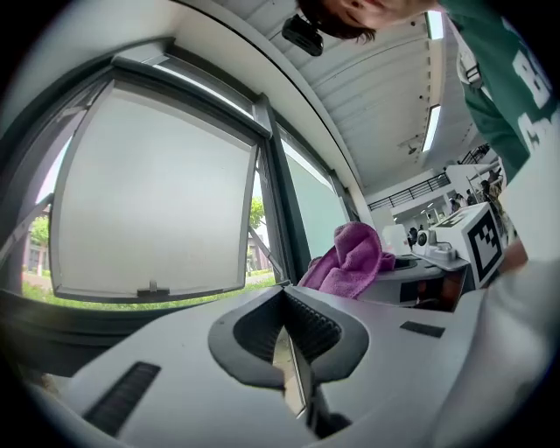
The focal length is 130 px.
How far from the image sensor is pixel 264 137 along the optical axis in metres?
0.628

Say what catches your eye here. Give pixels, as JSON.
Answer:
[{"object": "cloth", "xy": [350, 260]}]

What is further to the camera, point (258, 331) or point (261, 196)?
point (261, 196)

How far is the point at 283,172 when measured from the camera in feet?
1.874

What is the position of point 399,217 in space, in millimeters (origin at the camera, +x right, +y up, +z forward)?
(3514, 154, 3159)

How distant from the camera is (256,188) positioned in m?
0.641

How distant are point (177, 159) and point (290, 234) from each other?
51.6 cm

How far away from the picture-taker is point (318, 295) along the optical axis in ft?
0.291

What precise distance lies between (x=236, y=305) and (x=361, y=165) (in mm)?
3317

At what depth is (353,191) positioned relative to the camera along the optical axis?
2.707 m

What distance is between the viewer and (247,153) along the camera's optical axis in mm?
671

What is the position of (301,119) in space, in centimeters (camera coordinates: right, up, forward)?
(22.0, 112.1, 121.2)

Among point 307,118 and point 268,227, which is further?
point 307,118

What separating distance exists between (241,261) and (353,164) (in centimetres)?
256.9

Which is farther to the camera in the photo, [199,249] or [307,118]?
[307,118]

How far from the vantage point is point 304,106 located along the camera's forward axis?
1066 mm

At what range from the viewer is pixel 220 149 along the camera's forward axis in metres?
0.545

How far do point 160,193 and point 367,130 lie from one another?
8.631 feet
